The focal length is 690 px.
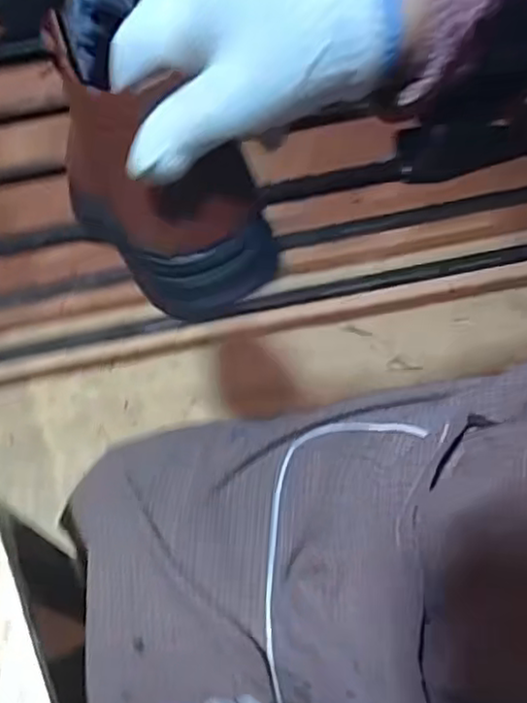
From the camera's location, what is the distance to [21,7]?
634 millimetres

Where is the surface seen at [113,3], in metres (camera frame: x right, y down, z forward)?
(-0.083, -0.185, 0.409)

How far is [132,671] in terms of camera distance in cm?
48.9

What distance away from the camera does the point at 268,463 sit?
53.7 cm

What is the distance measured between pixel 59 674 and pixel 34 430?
0.378m

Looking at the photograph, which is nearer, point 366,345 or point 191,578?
point 191,578

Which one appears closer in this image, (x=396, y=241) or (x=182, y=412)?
(x=182, y=412)

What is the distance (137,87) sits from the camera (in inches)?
13.29

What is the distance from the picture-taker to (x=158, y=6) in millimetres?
328

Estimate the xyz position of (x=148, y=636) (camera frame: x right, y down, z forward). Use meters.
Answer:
(-0.089, 0.220, 0.501)

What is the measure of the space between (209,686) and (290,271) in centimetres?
83.8

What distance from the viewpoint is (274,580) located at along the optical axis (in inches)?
20.31

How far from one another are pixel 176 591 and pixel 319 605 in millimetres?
113

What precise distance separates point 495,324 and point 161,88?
96.5 centimetres

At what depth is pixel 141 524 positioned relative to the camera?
0.531 m

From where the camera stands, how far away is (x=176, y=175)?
1.124ft

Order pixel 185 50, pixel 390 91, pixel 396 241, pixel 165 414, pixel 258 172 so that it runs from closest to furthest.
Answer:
pixel 185 50 < pixel 390 91 < pixel 258 172 < pixel 165 414 < pixel 396 241

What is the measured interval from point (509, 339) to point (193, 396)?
0.531m

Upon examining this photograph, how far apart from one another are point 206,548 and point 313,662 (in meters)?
0.119

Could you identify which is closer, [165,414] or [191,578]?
[191,578]

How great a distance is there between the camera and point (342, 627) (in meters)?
0.478

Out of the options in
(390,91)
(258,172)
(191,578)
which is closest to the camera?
(390,91)

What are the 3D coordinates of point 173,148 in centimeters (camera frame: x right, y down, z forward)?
(-4.2, -9.0, 33.1)
